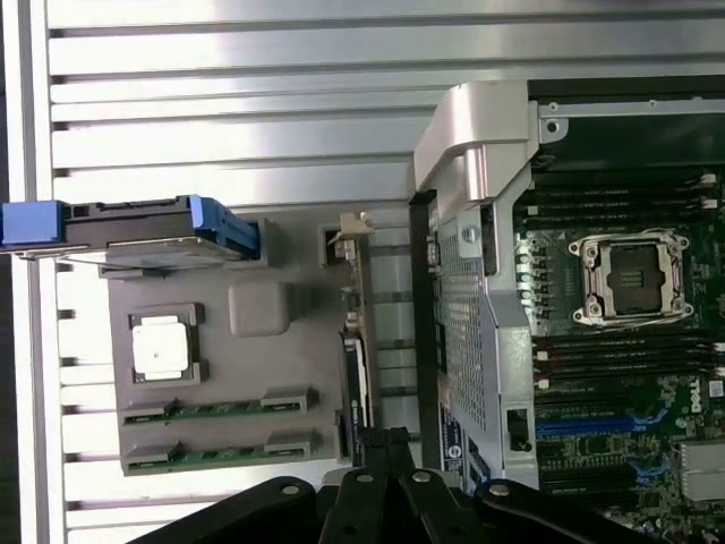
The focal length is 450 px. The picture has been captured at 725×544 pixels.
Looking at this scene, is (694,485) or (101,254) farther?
(694,485)

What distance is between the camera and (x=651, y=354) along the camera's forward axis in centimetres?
36.5

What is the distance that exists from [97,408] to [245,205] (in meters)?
0.21

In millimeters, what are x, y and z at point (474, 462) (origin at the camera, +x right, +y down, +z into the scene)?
(85, 141, 337)

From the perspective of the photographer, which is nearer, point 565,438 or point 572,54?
point 565,438

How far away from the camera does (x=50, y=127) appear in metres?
0.38

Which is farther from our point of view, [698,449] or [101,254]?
[698,449]

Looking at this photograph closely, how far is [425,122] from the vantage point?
1.265 feet

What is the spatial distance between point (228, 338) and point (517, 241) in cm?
24.9

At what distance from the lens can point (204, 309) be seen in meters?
0.37

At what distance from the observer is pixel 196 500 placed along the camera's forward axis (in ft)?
1.22

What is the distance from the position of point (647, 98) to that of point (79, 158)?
16.21 inches

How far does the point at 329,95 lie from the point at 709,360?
388 mm

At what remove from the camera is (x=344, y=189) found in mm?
381

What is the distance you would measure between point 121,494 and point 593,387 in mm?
401

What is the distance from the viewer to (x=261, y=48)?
38.3 cm

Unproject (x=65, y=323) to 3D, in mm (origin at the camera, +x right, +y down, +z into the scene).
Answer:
(-249, 39, 371)

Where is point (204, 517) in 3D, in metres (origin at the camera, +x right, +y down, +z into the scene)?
(-0.032, 0.048, 0.089)

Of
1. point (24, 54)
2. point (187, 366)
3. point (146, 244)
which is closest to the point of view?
point (146, 244)

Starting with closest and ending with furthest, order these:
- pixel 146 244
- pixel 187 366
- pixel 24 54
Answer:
pixel 146 244 → pixel 187 366 → pixel 24 54

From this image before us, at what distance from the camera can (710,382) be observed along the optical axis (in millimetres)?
367

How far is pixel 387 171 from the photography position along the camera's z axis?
15.06 inches

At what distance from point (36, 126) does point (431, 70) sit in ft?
1.12
